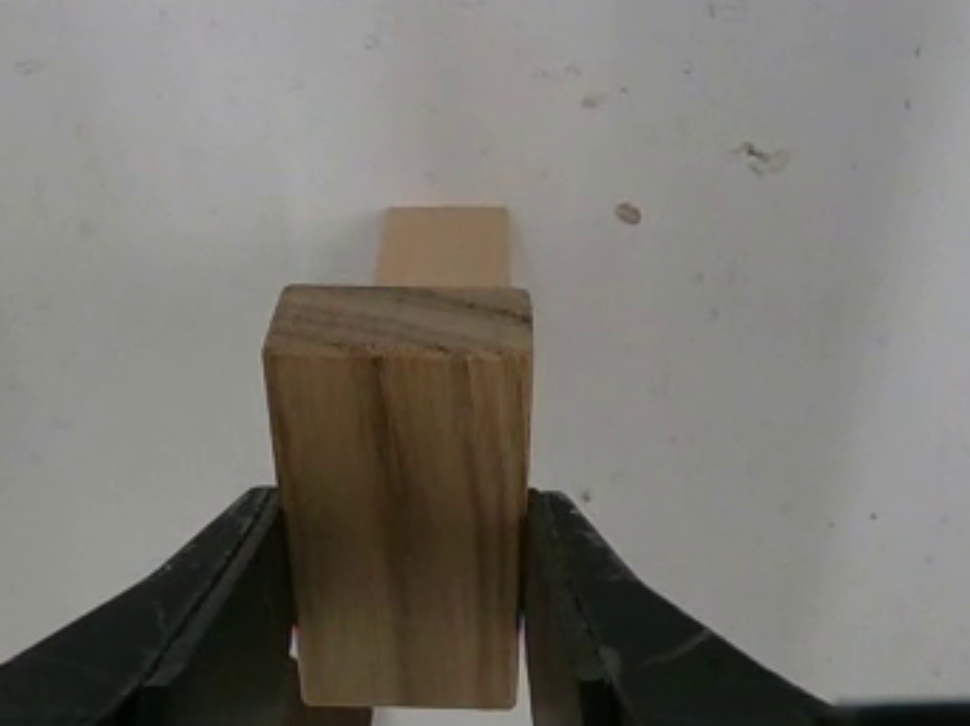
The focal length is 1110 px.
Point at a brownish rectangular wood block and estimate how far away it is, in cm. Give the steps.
Position in the image: (398, 384)
Edges: (285, 497), (523, 497)
Apparent size = 523 − 285 = 238 px
Real size ≈ 2.8 cm
Distance = focal length × real size ÷ apparent size = 1110 × 2.8 ÷ 238 = 13.1 cm
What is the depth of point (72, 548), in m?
0.27
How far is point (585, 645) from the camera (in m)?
0.09
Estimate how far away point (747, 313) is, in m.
0.23
